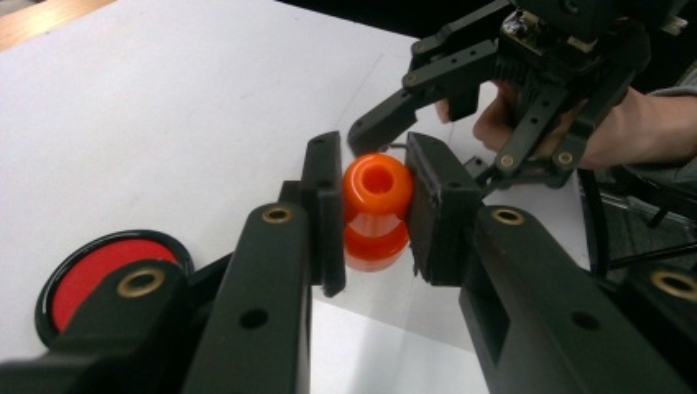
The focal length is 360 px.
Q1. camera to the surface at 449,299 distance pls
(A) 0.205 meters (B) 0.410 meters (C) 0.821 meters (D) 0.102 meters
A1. A

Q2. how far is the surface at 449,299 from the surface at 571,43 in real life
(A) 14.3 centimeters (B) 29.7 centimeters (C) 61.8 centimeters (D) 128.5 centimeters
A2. A

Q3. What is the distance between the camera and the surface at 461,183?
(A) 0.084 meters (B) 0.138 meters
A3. A

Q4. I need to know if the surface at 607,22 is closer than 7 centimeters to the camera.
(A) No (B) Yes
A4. A

